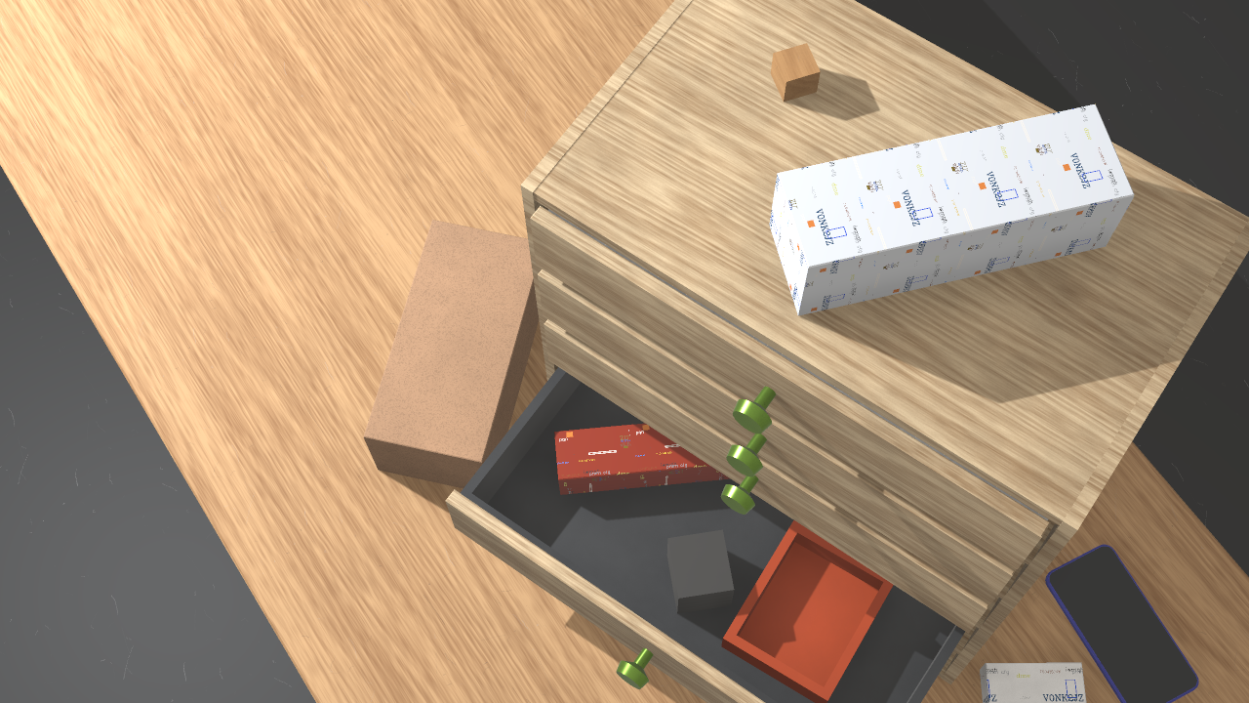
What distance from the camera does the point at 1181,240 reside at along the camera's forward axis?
1.07 metres

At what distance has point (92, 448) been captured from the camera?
241.3 cm

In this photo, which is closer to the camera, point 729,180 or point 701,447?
point 729,180

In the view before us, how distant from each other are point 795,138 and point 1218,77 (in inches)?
71.55

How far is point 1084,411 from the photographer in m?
1.02

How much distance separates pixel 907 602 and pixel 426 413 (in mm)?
446

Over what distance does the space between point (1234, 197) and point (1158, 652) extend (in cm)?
138.8

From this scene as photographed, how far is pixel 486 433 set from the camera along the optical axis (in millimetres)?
1397

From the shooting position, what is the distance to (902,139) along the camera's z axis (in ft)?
3.62

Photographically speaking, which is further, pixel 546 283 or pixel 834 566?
pixel 834 566

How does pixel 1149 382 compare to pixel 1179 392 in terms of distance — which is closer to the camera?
pixel 1149 382

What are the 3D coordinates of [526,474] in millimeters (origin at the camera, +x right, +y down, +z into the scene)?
(-84, 105, 1367)

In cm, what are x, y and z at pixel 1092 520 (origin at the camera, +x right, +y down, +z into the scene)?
(42.7, 15.4, 144.9)

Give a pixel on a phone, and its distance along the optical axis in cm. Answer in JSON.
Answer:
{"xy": [1120, 629], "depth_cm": 140.0}

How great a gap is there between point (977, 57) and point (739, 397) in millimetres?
1722

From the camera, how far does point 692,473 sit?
134.0cm

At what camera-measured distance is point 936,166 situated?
1.01 metres

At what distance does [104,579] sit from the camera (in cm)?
232.9
